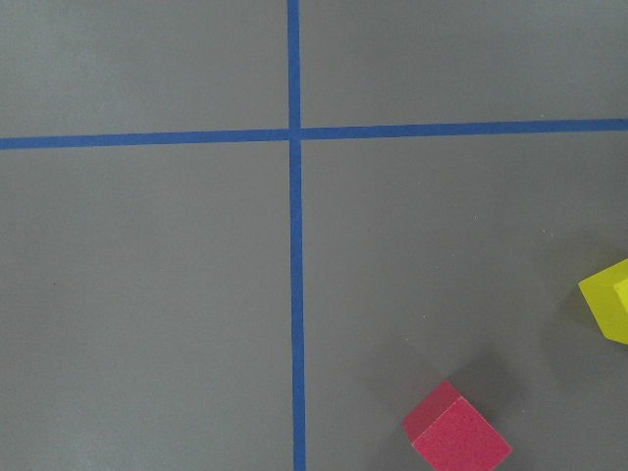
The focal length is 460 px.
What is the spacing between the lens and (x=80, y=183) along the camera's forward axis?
1.274 feet

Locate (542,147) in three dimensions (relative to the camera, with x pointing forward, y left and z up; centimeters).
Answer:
(37.1, -18.6, 7.3)

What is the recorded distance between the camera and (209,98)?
1.268 feet

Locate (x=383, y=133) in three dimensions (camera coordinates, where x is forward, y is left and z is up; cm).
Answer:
(37.8, -5.7, 8.6)

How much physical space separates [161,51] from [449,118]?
251 millimetres

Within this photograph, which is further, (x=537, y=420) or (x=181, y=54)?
(x=181, y=54)

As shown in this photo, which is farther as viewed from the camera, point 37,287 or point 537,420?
point 37,287

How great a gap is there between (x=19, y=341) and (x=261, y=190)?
242 millimetres

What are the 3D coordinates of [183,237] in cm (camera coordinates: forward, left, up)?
(38.2, 11.0, 0.0)

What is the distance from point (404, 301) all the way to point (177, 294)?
18.8cm

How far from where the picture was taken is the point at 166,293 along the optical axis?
380mm

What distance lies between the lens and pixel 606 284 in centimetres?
32.3

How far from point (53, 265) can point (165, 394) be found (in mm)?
145

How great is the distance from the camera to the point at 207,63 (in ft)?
1.274

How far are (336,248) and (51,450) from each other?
29.2 cm

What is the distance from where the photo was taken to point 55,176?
390 mm

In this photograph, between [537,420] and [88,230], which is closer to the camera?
[537,420]

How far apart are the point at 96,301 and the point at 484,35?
39.3cm

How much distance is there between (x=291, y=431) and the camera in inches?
14.56

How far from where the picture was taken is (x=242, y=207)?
380 millimetres

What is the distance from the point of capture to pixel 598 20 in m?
0.374
